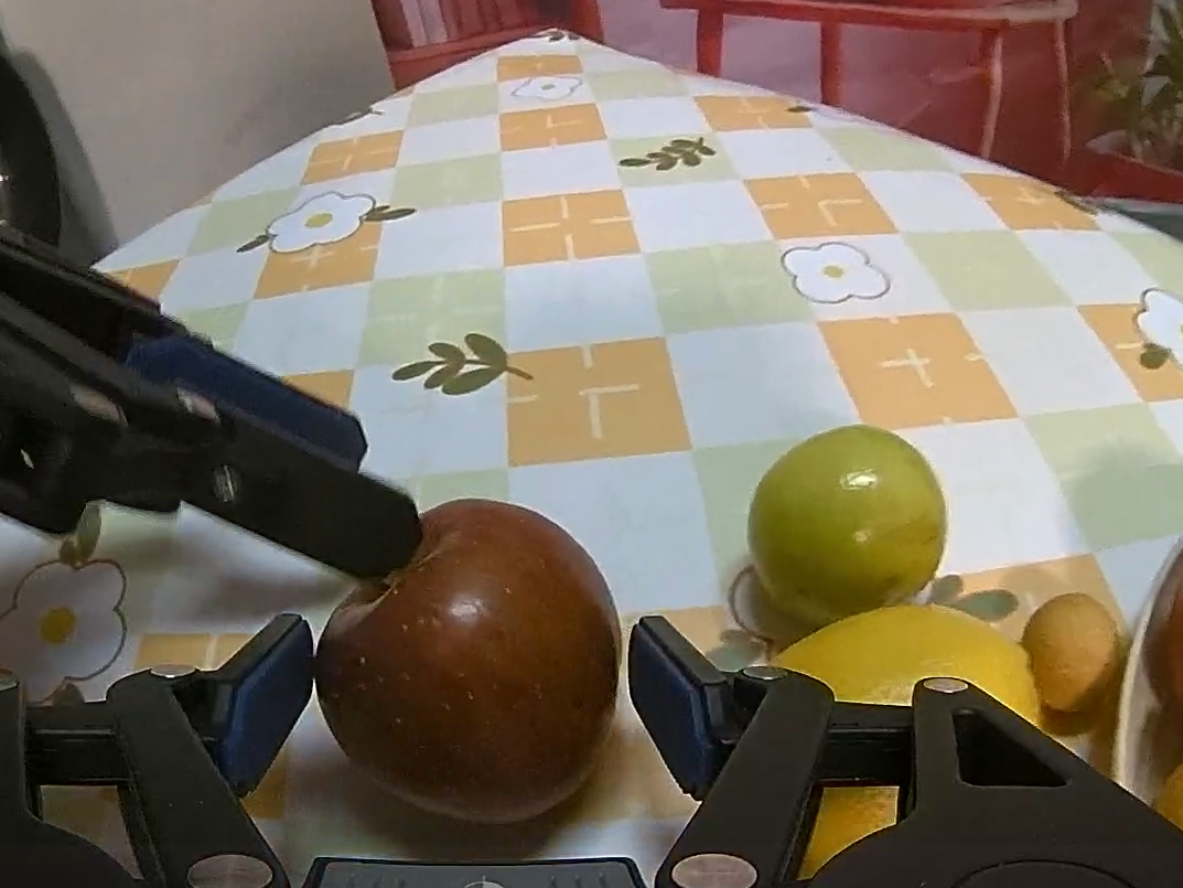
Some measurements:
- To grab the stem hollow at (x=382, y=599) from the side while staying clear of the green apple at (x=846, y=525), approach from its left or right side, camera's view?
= left
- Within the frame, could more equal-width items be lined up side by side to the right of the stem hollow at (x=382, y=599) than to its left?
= yes
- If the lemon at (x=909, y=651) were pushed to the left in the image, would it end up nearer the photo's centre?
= yes
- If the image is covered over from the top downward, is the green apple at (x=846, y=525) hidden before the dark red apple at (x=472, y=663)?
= yes
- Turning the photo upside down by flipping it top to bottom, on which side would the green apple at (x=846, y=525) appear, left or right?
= right
